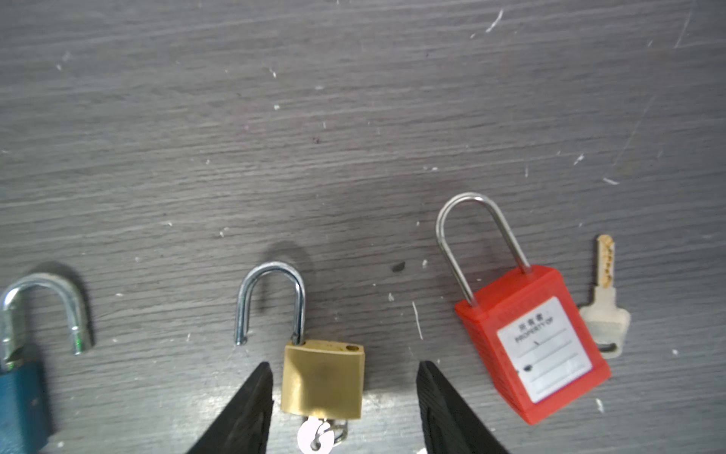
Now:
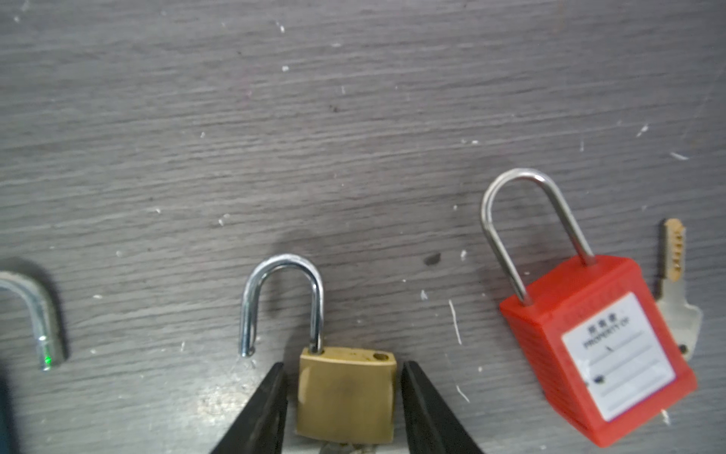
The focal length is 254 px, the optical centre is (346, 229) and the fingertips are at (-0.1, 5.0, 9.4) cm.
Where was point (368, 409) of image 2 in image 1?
[341, 391]
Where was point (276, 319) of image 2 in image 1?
[266, 316]
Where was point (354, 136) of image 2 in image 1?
[333, 163]
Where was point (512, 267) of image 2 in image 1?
[461, 275]
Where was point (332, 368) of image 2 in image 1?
[311, 357]
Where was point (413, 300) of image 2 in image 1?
[382, 301]
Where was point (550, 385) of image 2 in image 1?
[494, 374]
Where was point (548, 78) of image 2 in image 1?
[497, 115]
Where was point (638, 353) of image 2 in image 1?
[560, 347]
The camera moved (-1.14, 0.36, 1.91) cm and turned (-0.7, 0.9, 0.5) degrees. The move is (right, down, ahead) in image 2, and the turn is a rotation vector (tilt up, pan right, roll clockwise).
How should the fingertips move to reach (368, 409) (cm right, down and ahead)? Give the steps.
In image 1: (341, 391)
Lens distortion: small
Without the rotation = (341, 391) rotated by (0.7, -0.9, -0.5) degrees = (338, 387)
Disparity in x = 338 − 368 = -30 px
Pixels from centre = 338 − 346 = -8 px
Depth = (focal length × move right − pixels from centre × move ahead) ÷ disparity = (254 × (-1.14) − (-8) × 1.91) ÷ (-30) = (-289.56 − (-15.28)) ÷ (-30) = -274.28 ÷ (-30) = 9.1 cm
Right of the camera ≈ 0.8 cm
Down from the camera ≈ 6.0 cm
Offset = (right, down, depth) − fingertips = (0.8, 6.0, 9.1) − (-0.1, 5.0, 9.4) = (0.9, 1.0, -0.3) cm
Would closing now pinch that exact spot? yes
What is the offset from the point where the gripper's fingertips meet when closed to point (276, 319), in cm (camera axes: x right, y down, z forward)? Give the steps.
In image 1: (266, 316)
Lens distortion: small
Without the rotation = (266, 316) rotated by (0.7, -0.9, -0.5) degrees = (263, 314)
Disparity in x = 263 − 276 = -13 px
Pixels from centre = 263 − 346 = -83 px
Depth = (focal length × move right − pixels from centre × move ahead) ÷ disparity = (254 × (-1.14) − (-83) × 1.91) ÷ (-13) = (-289.56 − (-158.53)) ÷ (-13) = -131.03 ÷ (-13) = 10.1 cm
Right of the camera ≈ -2.8 cm
Down from the camera ≈ 3.3 cm
Offset = (right, down, depth) − fingertips = (-2.8, 3.3, 10.1) − (-0.1, 5.0, 9.4) = (-2.7, -1.7, 0.7) cm
Would closing now pinch that exact spot? maybe
